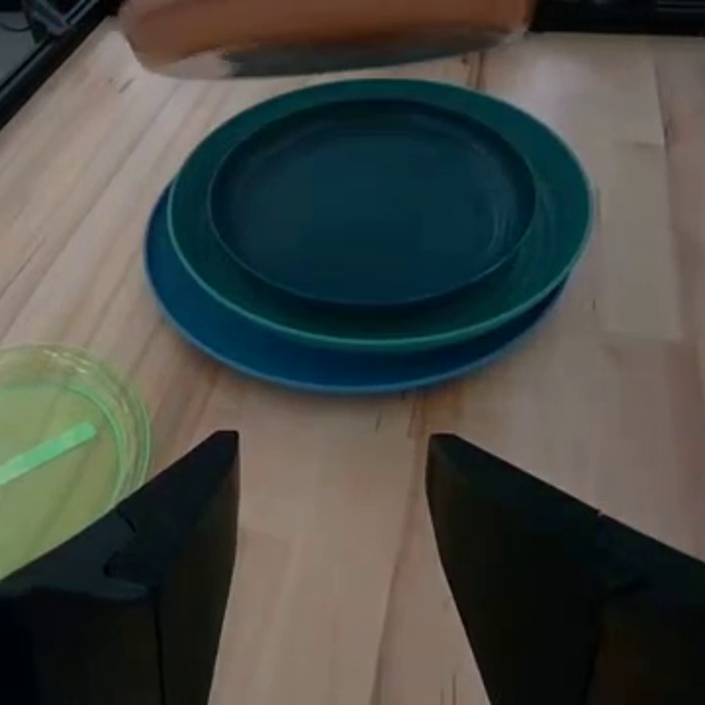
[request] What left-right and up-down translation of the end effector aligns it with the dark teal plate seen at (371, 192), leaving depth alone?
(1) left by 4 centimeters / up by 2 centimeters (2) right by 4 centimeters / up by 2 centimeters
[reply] (2)
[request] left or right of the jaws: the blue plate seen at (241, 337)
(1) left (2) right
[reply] (1)
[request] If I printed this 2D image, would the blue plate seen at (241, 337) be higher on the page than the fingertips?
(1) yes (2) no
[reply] (1)
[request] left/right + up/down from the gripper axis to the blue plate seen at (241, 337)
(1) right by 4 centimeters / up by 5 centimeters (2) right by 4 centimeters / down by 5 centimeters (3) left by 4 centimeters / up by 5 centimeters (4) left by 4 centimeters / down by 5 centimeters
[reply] (4)
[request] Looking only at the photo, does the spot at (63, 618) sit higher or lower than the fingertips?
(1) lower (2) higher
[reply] (1)
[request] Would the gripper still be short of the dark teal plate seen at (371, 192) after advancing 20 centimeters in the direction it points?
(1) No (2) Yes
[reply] (2)
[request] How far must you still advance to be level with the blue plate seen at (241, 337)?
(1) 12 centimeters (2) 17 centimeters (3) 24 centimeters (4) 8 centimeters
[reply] (3)
